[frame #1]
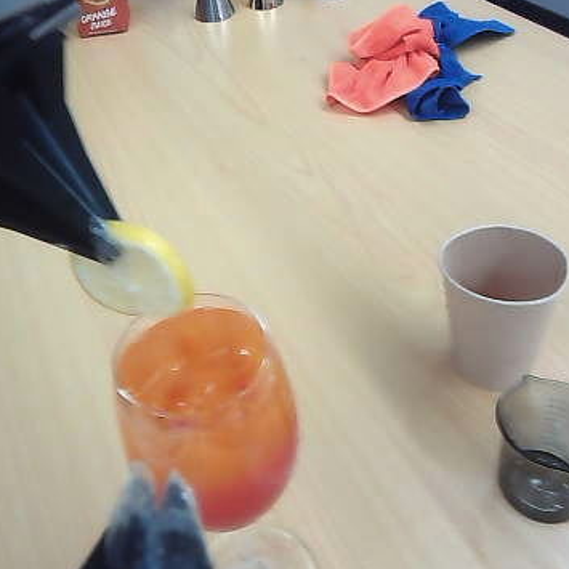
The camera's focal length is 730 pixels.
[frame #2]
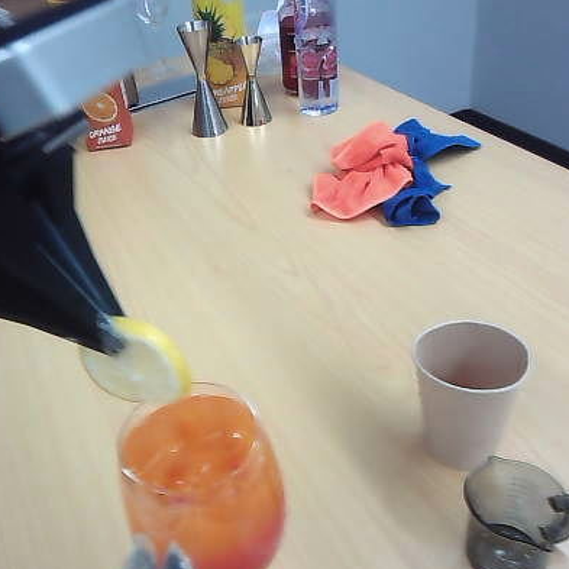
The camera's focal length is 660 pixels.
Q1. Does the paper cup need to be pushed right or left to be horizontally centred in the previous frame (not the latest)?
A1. left

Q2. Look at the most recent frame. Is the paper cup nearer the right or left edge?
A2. right

